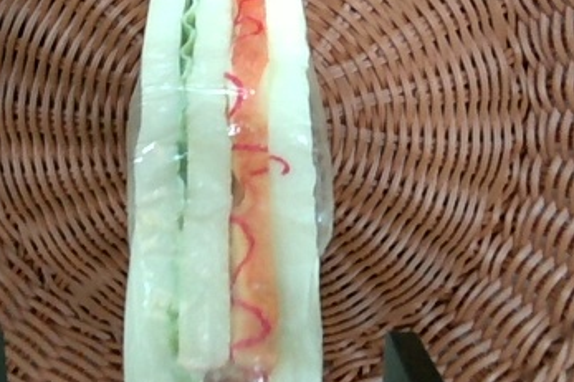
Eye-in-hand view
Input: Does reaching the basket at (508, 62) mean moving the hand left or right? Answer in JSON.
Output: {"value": "right"}
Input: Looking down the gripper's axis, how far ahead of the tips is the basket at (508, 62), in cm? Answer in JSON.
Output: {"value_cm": 9.1}
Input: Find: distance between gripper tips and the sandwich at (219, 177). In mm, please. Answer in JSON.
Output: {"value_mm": 42}
